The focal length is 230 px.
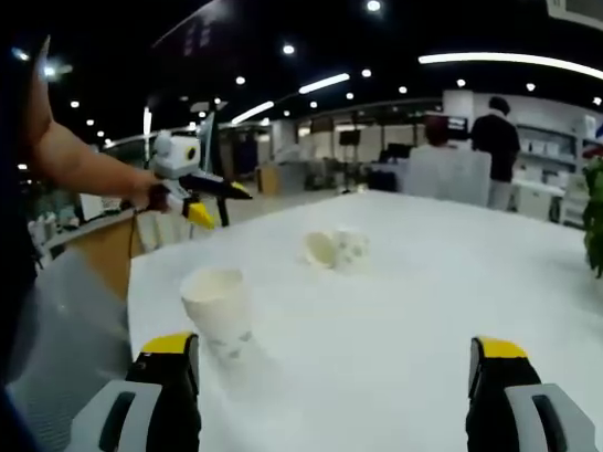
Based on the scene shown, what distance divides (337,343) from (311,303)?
3.77 inches

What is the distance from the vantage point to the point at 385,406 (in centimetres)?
16.2

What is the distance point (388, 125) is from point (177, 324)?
18.997 feet

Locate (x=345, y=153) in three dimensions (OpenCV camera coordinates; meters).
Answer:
(1.035, -1.796, 5.469)

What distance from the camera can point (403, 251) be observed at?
1.596 feet

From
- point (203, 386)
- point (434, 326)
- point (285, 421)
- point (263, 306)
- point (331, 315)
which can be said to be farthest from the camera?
point (263, 306)

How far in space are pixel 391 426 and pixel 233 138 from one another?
608.5 centimetres

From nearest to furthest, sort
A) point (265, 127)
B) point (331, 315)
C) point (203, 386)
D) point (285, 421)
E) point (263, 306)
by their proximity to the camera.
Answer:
point (285, 421)
point (203, 386)
point (331, 315)
point (263, 306)
point (265, 127)

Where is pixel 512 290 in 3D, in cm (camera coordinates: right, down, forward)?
(36.8, 11.1, 27.4)

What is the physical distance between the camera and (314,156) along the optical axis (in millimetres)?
5567

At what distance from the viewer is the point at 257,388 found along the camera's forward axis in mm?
201

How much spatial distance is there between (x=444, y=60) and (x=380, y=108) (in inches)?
102.11

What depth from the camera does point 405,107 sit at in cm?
464.4

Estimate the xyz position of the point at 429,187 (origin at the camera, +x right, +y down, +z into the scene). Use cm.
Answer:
(62.6, -20.0, 102.7)

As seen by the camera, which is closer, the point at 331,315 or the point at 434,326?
the point at 434,326

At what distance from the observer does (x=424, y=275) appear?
1.246ft

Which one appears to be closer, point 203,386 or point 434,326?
point 203,386

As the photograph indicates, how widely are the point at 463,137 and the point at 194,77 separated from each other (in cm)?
457.4

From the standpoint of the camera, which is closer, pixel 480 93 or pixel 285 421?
pixel 285 421

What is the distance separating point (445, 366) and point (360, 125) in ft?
19.08

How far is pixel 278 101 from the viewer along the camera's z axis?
5201 millimetres

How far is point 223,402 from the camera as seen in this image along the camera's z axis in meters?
0.18

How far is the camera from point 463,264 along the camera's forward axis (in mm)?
392
